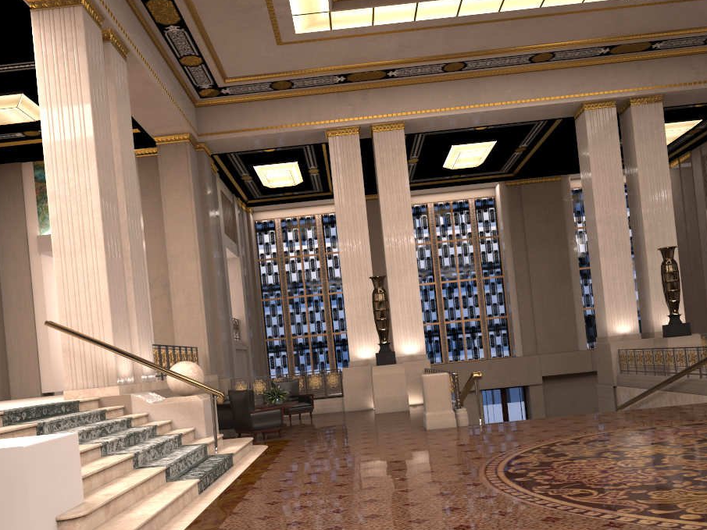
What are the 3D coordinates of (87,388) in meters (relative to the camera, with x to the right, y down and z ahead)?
(-3.52, 1.62, 8.91)

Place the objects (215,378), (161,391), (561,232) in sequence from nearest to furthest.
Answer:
1. (161,391)
2. (215,378)
3. (561,232)

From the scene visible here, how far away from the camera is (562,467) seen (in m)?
6.02

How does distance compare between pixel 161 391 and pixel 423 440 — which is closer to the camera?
pixel 423 440

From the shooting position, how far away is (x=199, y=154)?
1598 centimetres

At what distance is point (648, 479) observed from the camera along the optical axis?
522 cm

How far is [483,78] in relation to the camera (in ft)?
52.4

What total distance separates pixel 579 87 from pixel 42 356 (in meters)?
13.5

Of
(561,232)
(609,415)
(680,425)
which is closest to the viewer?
(680,425)

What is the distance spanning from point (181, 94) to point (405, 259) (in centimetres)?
589

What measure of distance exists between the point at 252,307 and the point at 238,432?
11085mm

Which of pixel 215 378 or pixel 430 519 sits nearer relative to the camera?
pixel 430 519

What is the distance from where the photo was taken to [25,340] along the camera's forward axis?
15427 millimetres

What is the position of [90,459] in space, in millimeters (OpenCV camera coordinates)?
(-2410, 1770, 6095)

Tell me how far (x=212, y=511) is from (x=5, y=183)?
42.7ft

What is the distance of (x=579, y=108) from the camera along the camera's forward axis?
16.3 meters

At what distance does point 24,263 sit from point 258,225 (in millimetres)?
8797

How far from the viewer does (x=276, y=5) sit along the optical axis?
40.8 ft

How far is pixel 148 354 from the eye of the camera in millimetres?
10457

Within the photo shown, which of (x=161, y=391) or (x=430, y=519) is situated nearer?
(x=430, y=519)

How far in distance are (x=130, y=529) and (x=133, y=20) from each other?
371 inches

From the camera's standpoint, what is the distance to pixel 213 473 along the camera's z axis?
702cm

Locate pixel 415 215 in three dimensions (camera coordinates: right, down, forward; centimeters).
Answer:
(207, -163, 2324)
